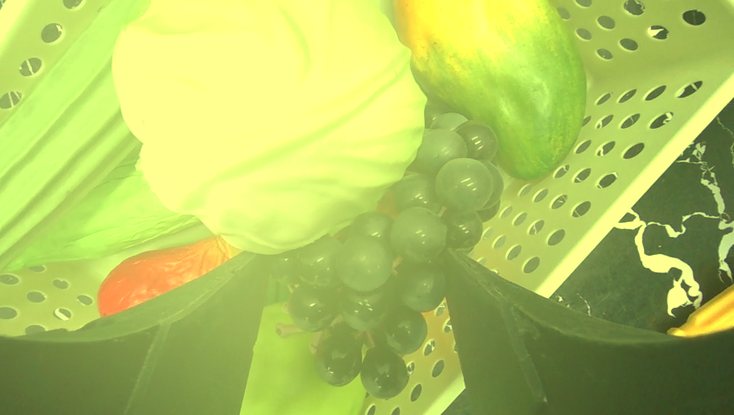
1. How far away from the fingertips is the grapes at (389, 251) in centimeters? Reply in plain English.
Straight-line range from the fingertips to the grapes at (389, 251): 2.9 centimeters.
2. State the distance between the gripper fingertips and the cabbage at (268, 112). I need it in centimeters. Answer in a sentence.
From the end effector fingertips to the cabbage at (268, 112) it is 7.6 centimeters.
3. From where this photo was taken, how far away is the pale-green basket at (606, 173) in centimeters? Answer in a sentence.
The pale-green basket at (606, 173) sits 15.0 centimeters from the camera.
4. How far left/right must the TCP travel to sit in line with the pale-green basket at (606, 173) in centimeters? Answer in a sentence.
The left/right gap between the gripper fingers and the pale-green basket at (606, 173) measures 10.2 centimeters right.
